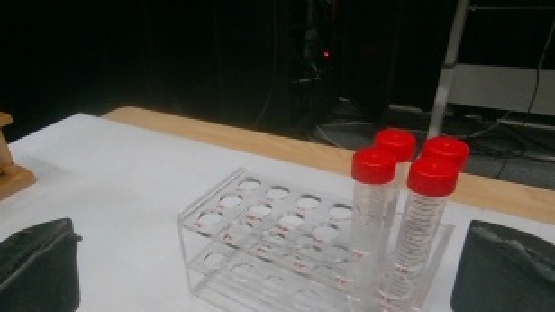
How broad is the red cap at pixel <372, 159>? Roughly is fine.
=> approx. 0.02 m
